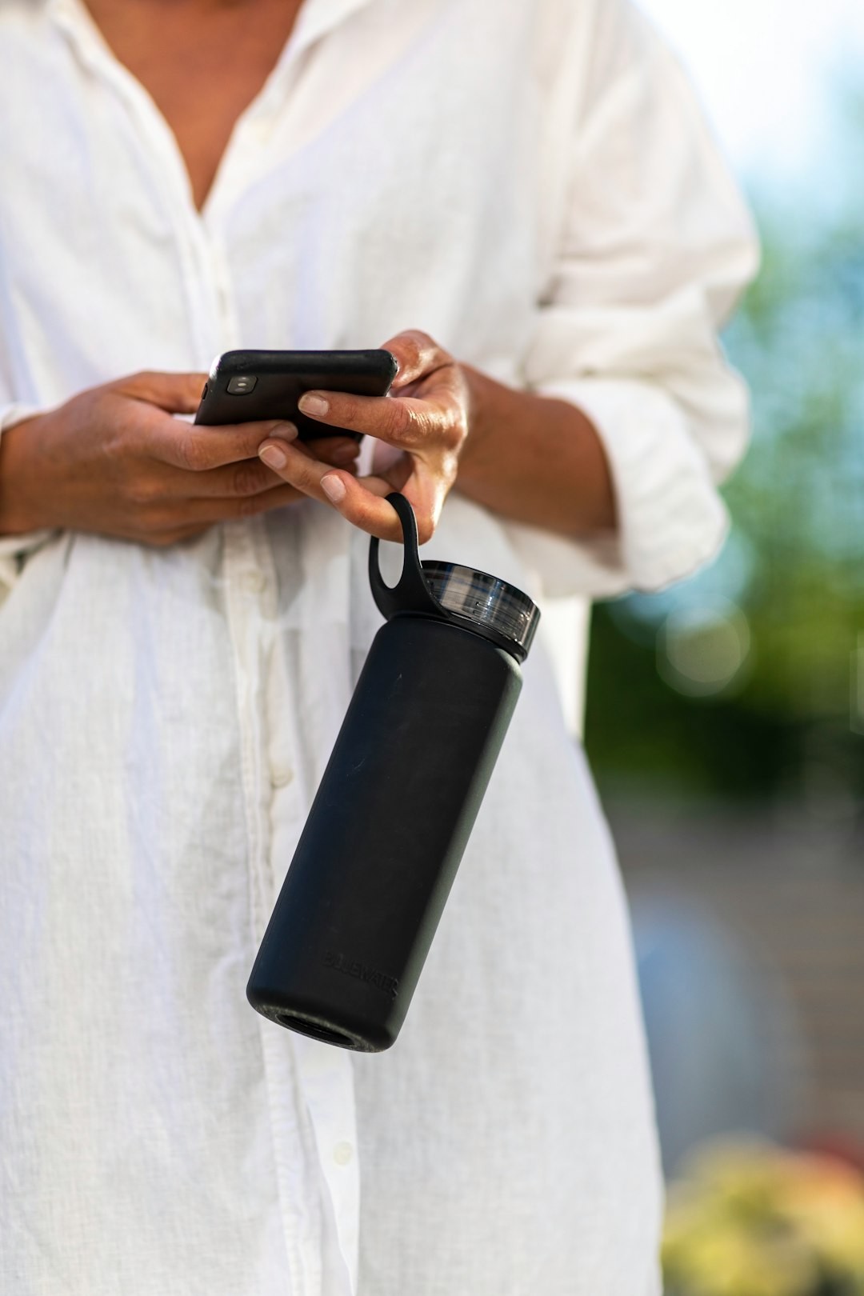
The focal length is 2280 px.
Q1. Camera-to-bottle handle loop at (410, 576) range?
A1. 107.5 cm

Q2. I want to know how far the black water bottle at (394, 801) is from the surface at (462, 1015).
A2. 21.8 cm

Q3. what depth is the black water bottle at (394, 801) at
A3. 104.2 cm

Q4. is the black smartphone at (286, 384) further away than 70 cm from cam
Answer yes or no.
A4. yes

